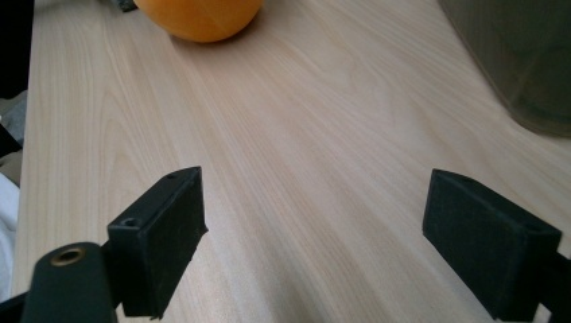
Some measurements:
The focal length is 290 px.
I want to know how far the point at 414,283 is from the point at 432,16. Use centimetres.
21.9 cm

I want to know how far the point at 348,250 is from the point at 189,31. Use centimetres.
21.1 cm

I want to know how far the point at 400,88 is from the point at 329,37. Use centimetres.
8.5 cm

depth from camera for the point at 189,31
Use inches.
9.5 in

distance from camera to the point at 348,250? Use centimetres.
14.1 cm

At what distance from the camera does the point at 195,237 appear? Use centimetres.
9.3 cm

